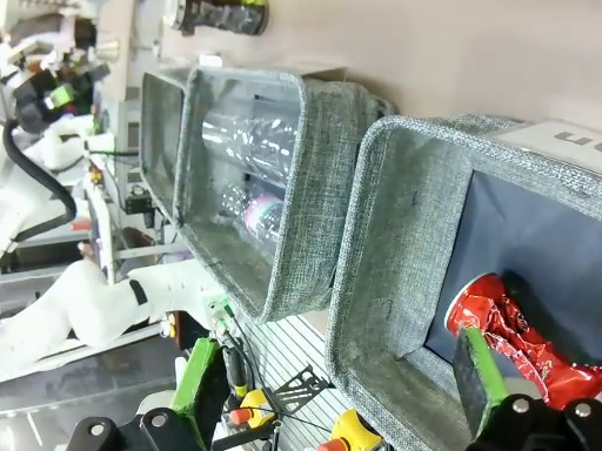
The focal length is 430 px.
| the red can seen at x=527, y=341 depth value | 236 mm |
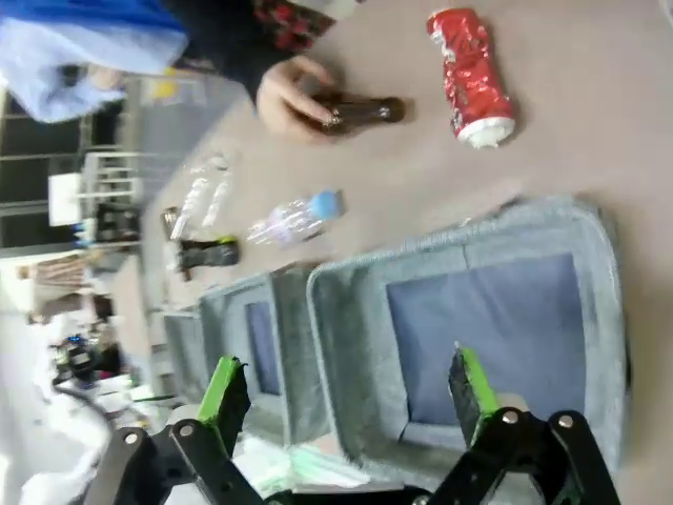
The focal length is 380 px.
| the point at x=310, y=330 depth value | 448 mm |
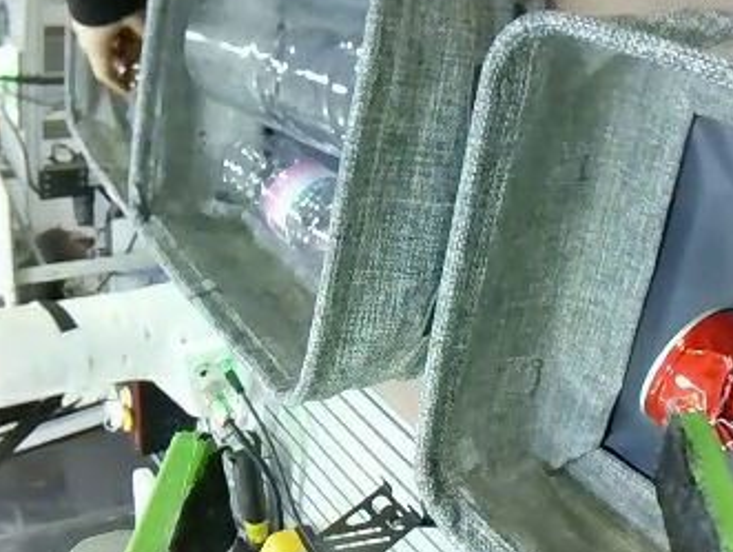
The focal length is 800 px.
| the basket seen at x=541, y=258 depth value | 334 mm |
